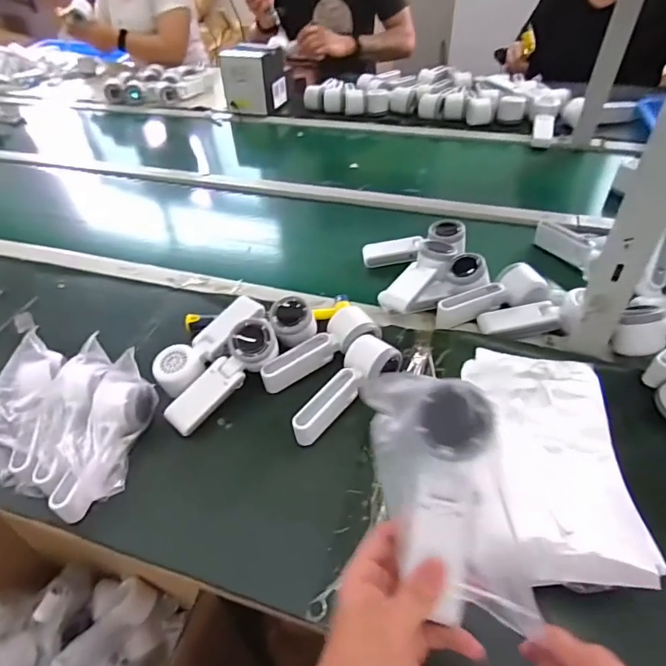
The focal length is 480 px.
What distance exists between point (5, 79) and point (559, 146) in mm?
1737

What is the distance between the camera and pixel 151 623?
0.740 metres

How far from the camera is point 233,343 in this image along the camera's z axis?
0.597 meters

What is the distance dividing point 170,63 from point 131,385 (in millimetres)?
1504

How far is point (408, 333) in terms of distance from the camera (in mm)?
686

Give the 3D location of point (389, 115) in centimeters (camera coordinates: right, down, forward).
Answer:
(14.4, -56.2, 126.8)

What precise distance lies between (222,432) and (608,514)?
423 millimetres

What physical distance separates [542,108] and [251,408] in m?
1.024

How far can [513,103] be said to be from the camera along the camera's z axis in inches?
45.52

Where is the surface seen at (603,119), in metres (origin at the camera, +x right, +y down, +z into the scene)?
(0.570, -0.449, 1.049)

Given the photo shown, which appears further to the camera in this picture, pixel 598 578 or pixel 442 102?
pixel 442 102

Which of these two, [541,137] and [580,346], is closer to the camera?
[580,346]

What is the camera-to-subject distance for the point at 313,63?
1504 millimetres

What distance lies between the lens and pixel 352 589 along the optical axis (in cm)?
33.2

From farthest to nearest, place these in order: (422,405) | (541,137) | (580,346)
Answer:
1. (541,137)
2. (580,346)
3. (422,405)

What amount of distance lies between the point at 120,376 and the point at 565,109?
1.150 metres

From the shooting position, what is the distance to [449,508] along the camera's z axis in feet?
1.111

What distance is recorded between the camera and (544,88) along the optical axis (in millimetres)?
1240

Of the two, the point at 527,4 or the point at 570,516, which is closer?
the point at 570,516

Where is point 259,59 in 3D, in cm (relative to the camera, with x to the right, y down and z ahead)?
(-18.8, -68.5, 122.6)

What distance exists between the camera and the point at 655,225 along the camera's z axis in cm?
49.5

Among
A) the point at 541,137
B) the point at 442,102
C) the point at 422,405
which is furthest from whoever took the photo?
the point at 442,102

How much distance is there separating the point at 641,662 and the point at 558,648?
185mm
